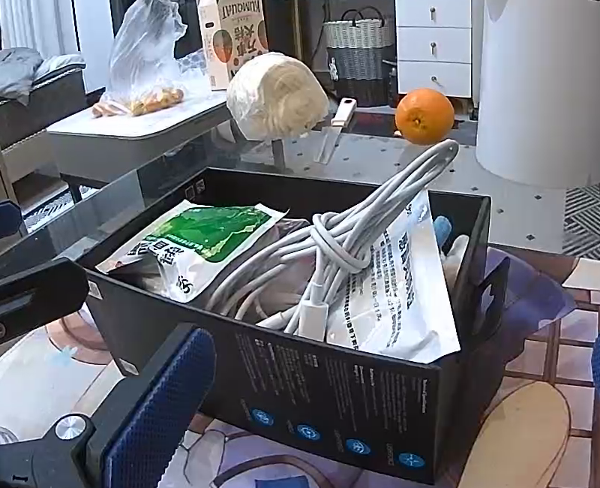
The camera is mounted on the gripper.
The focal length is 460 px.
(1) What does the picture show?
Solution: A black box holding a bundled white cable and packets sits on a patterned surface, with an orange, a knife and a table in the room behind it.
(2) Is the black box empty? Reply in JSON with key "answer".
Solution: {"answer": "no"}
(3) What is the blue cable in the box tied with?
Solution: The cable is white, tied around itself.
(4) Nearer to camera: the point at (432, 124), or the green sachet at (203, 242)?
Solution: Between the point at (432, 124) and the green sachet at (203, 242), the lens is nearest to the green sachet at (203, 242).
